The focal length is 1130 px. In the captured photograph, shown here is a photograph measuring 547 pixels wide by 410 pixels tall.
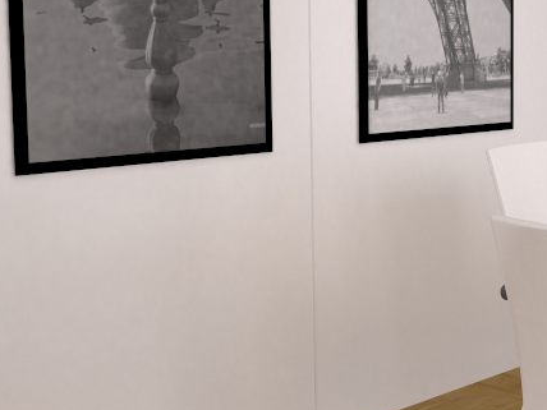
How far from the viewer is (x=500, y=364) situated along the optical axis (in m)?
4.03

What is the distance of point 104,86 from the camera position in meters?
2.81

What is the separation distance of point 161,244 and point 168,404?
1.39 feet

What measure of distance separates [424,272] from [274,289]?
663 mm

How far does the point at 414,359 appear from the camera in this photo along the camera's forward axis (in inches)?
146

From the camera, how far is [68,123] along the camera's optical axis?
2756 millimetres

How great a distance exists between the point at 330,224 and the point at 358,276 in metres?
0.21

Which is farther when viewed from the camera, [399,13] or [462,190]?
[462,190]

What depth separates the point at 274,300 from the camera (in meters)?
3.27

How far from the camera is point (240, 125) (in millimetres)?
3108

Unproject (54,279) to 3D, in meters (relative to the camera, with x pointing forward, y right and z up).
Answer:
(2.79, -0.52, -0.17)

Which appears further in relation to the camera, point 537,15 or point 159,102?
point 537,15

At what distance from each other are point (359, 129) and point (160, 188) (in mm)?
744

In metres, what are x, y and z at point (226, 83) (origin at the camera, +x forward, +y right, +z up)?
(3.06, -0.12, 0.33)

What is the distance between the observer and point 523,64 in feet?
13.1

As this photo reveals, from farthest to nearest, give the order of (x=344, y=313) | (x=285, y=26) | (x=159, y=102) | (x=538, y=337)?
1. (x=344, y=313)
2. (x=285, y=26)
3. (x=159, y=102)
4. (x=538, y=337)

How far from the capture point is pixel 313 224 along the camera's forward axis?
11.0 ft

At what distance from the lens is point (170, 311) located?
3.03 meters

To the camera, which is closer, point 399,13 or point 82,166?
point 82,166

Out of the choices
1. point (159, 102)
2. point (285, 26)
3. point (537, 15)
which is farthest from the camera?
point (537, 15)

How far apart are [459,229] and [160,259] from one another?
4.04ft

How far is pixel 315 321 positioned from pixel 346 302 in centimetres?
14

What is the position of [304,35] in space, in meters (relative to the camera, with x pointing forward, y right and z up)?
(3.26, 0.09, 0.49)
